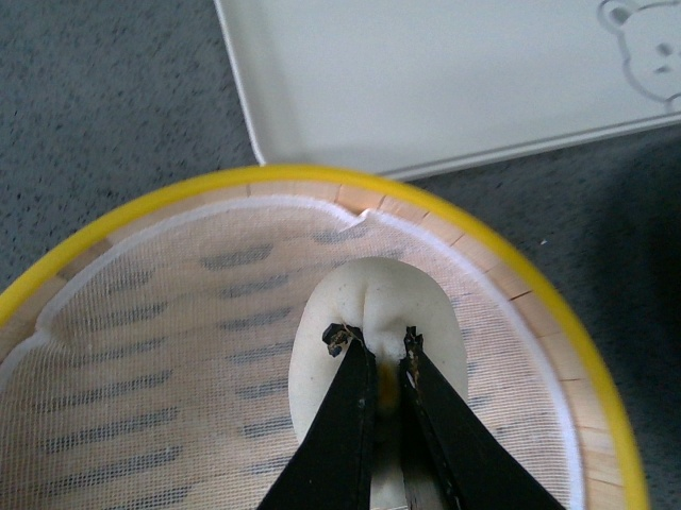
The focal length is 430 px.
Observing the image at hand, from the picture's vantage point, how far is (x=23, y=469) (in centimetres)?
13.6

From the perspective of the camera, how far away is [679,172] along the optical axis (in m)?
0.257

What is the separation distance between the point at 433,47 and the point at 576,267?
0.160m

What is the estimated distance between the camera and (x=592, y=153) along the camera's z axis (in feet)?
0.830

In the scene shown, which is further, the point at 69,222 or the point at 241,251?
the point at 69,222

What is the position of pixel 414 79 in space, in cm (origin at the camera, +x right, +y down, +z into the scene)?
(4.5, -11.0, 25.5)

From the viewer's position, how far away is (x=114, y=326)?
155 mm

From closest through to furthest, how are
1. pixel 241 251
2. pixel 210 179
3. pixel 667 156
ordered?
pixel 210 179 → pixel 241 251 → pixel 667 156

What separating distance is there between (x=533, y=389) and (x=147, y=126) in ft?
0.719

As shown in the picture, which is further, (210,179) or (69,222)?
(69,222)

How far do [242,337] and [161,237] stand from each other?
0.048 m

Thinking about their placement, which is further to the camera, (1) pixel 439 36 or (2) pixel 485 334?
(1) pixel 439 36

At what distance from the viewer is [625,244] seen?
233 mm

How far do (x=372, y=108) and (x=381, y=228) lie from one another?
9.9 centimetres

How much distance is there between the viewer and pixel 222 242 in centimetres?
16.6

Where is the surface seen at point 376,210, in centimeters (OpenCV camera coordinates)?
(1.4, -2.0, 16.8)

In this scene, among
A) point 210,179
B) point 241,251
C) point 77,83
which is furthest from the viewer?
point 77,83

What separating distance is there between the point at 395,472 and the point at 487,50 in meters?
0.275

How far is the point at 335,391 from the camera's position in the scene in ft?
0.252

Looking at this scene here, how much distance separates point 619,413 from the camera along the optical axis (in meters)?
0.138

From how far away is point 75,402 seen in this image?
147mm

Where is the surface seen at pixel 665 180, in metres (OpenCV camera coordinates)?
(0.196, -0.049, 0.253)

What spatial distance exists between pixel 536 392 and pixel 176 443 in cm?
13.7
